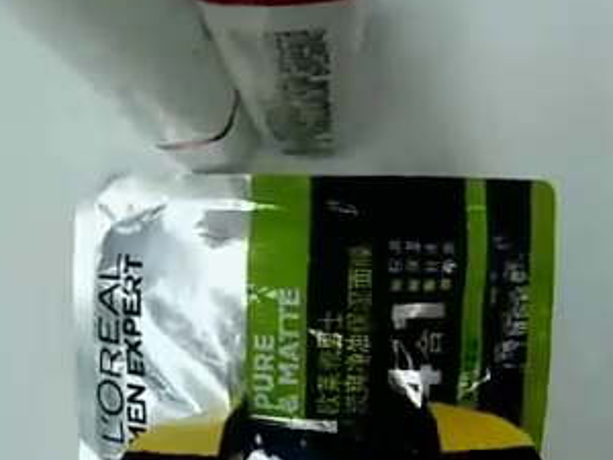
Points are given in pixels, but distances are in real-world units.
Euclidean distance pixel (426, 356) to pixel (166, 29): 0.10 m
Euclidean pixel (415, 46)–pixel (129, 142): 0.11 m
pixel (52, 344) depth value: 0.13 m
